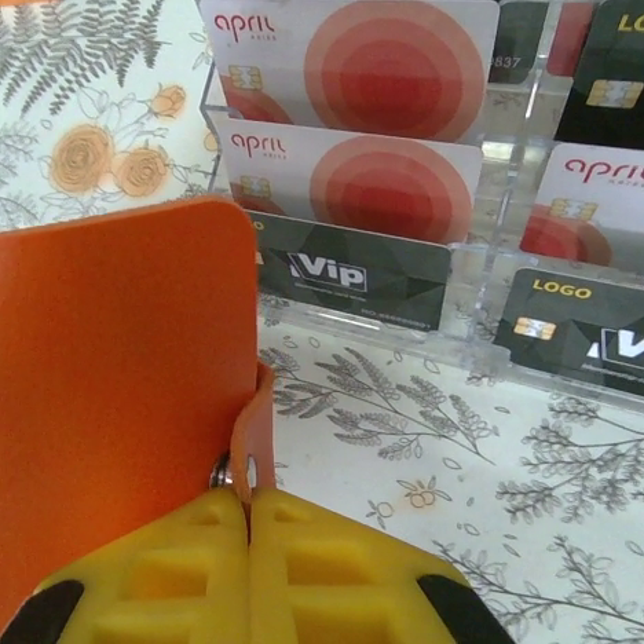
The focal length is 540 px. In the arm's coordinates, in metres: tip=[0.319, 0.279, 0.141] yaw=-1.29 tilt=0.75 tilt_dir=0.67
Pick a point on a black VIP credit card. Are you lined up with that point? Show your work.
Black VIP credit card: pixel (599, 333)
Where the gripper would land if it went straight down: (357, 477)
Offset right in the picture ≈ 0.082 m
Offset up in the picture ≈ 0.044 m
Picture right, in the arm's axes = (cos(yaw), sin(yaw)) = (cos(-1.29), sin(-1.29)) = (0.277, -0.961)
Picture up, in the arm's axes = (-sin(yaw), cos(yaw)) = (0.961, 0.277)
Move = offset right × picture right + offset up × picture up = 0.082 × (0.277, -0.961) + 0.044 × (0.961, 0.277) = (0.065, -0.067) m
Goal = tip + move = (0.319, 0.279) + (0.065, -0.067) = (0.384, 0.212) m
Distance to move = √(0.065² + (-0.067)²) = 0.093 m
Lined up (within 0.02 m)? 0.093 ≥ 0.02, so no
